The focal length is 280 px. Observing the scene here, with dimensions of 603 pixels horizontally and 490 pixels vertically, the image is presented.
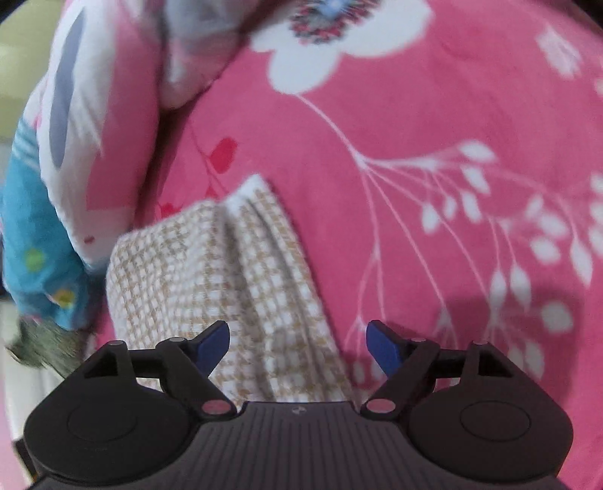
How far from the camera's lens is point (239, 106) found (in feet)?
0.956

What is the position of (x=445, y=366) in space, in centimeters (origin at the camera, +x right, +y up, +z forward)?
(4.9, -3.4, 8.2)

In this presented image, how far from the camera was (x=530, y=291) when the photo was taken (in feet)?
0.367

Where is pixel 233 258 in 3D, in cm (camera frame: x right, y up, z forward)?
(-4.9, 0.3, 22.1)

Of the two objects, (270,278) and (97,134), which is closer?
(270,278)

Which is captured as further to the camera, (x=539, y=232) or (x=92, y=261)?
(x=92, y=261)

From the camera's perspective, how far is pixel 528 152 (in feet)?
0.363

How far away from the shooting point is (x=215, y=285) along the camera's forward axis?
210 millimetres

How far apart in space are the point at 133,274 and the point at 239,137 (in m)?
0.182

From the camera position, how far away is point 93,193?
348 millimetres

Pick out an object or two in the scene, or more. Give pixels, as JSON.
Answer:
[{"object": "blue patterned cloth", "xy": [34, 241]}]

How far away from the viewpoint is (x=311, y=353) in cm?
18.6

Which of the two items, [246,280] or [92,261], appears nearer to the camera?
[246,280]

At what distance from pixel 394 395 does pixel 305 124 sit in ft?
0.725

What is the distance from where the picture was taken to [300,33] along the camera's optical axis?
232 millimetres

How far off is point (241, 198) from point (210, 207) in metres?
0.027

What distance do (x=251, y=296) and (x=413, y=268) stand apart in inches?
4.57

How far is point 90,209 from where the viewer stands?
361mm
